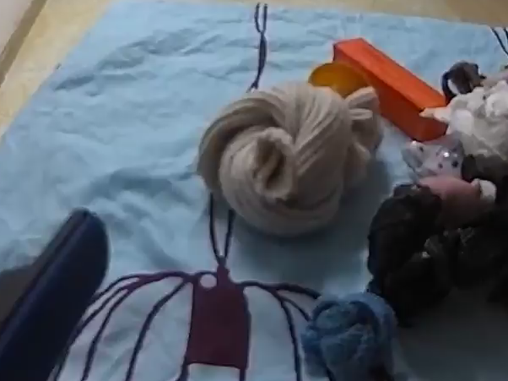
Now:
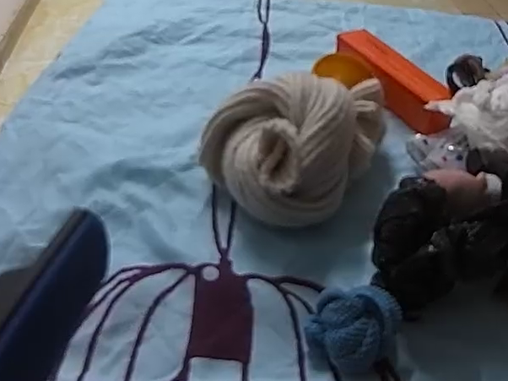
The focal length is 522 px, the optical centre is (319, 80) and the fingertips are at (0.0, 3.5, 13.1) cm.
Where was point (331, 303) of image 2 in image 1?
[327, 310]
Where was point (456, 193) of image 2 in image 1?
[451, 200]
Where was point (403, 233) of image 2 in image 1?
[397, 240]
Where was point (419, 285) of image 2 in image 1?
[413, 291]
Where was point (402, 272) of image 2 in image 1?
[396, 279]
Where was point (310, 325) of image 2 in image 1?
[306, 332]
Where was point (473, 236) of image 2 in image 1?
[467, 243]
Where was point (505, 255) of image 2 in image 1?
[500, 261]
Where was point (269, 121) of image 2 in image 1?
[265, 130]
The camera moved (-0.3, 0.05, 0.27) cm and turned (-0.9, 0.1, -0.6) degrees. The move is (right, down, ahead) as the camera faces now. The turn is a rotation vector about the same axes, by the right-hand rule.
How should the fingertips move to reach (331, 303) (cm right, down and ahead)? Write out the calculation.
Match in image 1: (327, 310)
Lens distortion: too large to triangulate
Estimated depth ≈ 18.0 cm
Right of the camera ≈ 0.5 cm
Down from the camera ≈ 8.2 cm
Offset = (right, down, depth) − fingertips = (0.5, 8.2, 18.0) − (0.0, 3.5, 13.1) = (0.5, 4.7, 4.9) cm
Would closing now pinch that exact spot? no
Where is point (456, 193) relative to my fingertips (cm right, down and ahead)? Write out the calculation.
Match in image 1: (451, 200)
Lens distortion: small
Without the rotation = (451, 200) rotated by (0.9, -0.1, 0.6) degrees = (448, 193)
Shift in x = 448 − 456 = -8 px, too small to triangulate
Estimated depth ≈ 20.4 cm
Right of the camera ≈ 5.6 cm
Down from the camera ≈ 4.6 cm
Offset = (right, down, depth) − fingertips = (5.6, 4.6, 20.4) − (0.0, 3.5, 13.1) = (5.6, 1.1, 7.3) cm
Would closing now pinch that exact spot? no
